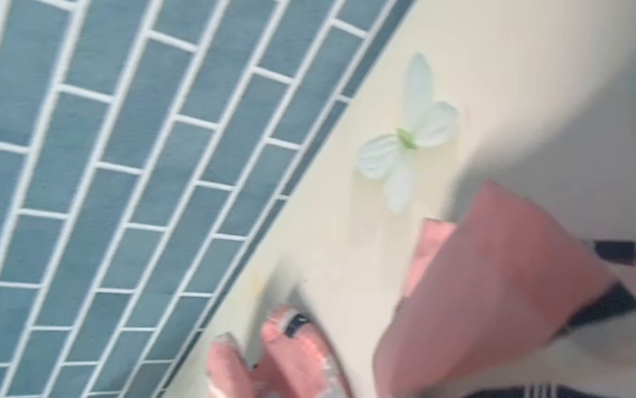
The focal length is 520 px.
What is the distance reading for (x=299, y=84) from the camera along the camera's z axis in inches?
18.14

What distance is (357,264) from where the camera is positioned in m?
0.409

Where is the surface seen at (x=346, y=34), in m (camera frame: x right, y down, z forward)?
(0.026, -0.131, 0.430)

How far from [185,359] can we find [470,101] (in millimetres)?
499

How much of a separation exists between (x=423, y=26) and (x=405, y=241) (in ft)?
0.500

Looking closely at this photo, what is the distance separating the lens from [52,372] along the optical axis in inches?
26.23

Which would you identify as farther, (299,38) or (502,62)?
(299,38)

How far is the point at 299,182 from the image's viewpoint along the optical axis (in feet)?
1.783

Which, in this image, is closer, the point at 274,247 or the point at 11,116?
the point at 11,116

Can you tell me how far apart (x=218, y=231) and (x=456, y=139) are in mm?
315

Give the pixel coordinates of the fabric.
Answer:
(579,370)

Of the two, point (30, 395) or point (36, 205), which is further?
point (30, 395)

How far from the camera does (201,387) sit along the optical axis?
632mm

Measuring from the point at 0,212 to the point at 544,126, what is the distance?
0.448 metres

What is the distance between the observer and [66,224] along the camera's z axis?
518mm

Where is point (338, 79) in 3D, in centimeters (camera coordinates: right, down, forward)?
(2.1, -10.1, 46.3)

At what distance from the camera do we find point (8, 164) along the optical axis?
0.457 metres

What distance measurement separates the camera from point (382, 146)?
404mm
